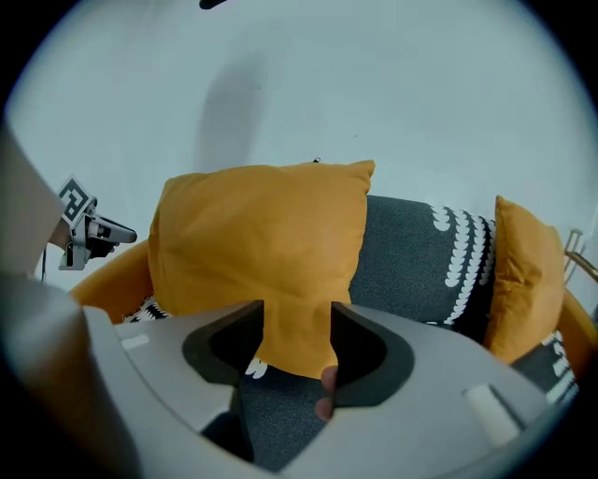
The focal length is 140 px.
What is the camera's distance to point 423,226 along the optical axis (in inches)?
9.36

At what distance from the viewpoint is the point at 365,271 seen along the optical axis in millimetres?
274

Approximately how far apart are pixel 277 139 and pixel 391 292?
43.2 centimetres

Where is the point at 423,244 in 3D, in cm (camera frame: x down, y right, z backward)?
(1.9, 25.7, -23.9)

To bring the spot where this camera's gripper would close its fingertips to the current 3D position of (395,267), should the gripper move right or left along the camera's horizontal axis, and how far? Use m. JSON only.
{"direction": "right", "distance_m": 0.205}

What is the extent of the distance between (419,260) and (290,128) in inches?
15.96

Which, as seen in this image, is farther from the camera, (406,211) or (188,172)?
(188,172)

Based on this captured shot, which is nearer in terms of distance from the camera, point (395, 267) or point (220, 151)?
point (395, 267)

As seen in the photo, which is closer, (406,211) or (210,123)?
(406,211)

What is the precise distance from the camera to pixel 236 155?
0.335m

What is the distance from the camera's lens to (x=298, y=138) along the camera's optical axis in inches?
11.20

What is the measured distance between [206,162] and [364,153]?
0.448 metres

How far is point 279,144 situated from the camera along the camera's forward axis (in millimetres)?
299

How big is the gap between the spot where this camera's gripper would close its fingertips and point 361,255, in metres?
0.213

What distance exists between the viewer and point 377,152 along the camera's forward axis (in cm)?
25.5

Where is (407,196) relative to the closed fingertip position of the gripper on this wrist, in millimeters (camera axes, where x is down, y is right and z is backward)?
(-142, 255, -166)

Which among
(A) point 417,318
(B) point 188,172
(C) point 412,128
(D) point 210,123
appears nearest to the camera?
(C) point 412,128

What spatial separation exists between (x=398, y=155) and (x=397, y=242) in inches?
7.39

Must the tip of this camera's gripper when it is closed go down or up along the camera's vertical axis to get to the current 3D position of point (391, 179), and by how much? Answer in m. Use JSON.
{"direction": "up", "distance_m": 0.179}

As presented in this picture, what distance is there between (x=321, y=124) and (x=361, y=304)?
16.10 inches

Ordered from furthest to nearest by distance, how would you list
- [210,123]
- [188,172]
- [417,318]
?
[188,172] > [210,123] > [417,318]

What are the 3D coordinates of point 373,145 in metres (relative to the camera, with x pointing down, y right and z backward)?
(-0.192, 0.156, -0.252)

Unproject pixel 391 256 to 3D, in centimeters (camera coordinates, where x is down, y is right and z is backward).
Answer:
(4.3, 18.6, -25.8)

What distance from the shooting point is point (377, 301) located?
0.908 feet

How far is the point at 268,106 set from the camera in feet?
0.865

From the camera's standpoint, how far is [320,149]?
283mm

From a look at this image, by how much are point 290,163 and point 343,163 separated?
0.403 ft
